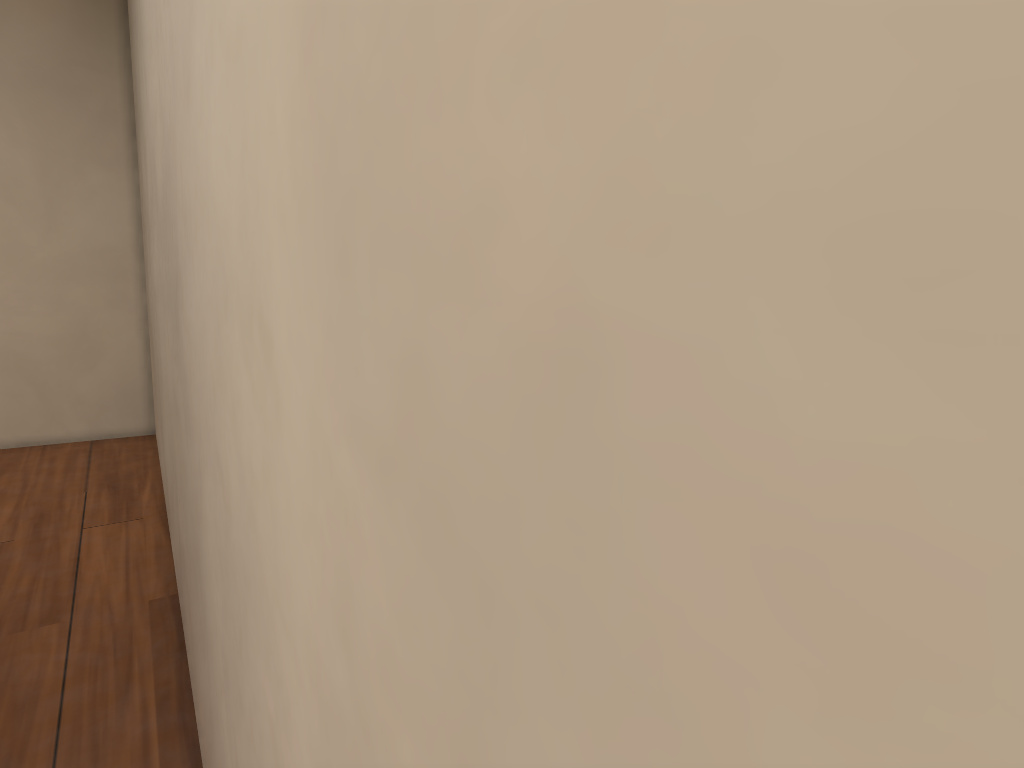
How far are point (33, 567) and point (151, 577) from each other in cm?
28.3

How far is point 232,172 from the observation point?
306 millimetres

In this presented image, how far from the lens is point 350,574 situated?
171 mm

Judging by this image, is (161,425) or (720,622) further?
(161,425)

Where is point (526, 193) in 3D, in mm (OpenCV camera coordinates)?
(2, -31, 85)

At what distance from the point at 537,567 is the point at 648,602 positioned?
0.94 inches

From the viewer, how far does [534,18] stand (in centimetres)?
8.1

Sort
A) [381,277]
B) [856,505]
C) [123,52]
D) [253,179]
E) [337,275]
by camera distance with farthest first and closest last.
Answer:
[123,52] > [253,179] > [337,275] > [381,277] > [856,505]

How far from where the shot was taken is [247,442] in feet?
1.05

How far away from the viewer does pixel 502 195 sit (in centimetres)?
9.0

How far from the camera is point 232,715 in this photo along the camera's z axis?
0.48m

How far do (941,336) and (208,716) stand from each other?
0.93 metres

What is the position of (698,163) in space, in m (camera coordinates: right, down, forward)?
(0.021, -0.025, 0.059)

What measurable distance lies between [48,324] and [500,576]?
7.788 ft

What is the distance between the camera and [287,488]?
0.784 feet

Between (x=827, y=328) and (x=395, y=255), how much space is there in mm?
101

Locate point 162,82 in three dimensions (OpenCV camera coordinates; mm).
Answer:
(-465, -401, 702)

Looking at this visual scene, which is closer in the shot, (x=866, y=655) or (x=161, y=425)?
(x=866, y=655)

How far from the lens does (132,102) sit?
1793mm

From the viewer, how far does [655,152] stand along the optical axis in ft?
0.21

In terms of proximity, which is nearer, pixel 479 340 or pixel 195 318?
pixel 479 340

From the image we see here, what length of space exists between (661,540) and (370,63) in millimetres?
132

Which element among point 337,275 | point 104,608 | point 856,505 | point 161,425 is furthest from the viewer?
point 161,425
